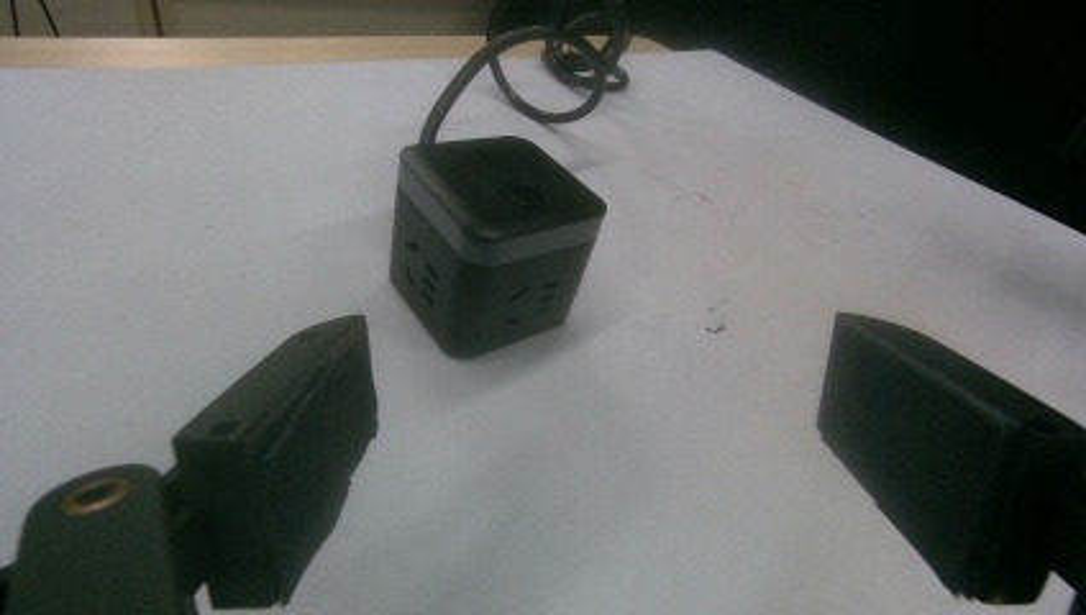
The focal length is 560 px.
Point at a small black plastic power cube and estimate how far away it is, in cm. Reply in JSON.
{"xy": [500, 216], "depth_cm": 17.8}
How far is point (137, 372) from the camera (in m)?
0.170
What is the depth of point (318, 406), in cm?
6.9
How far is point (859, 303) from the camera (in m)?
0.309
